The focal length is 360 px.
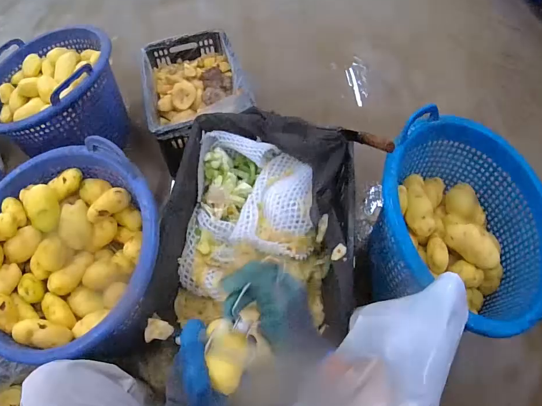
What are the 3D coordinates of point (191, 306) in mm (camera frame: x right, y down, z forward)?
(-167, 221, 727)

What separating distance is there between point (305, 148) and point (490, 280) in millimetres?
531

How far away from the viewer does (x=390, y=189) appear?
2.112 ft

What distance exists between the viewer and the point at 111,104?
37.04 inches

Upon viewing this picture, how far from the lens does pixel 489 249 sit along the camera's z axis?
2.321ft

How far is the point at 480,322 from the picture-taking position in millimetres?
541

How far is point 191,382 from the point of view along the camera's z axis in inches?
12.71

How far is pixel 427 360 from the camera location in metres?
0.41

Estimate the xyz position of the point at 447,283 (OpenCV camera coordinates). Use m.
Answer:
(0.245, 0.094, 0.432)

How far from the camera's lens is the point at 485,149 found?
72.9 cm

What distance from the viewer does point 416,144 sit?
0.71m

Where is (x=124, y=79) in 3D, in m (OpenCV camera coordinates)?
(-0.569, -0.533, 1.331)

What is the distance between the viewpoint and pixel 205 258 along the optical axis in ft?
2.35

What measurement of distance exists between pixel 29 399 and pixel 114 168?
0.45m
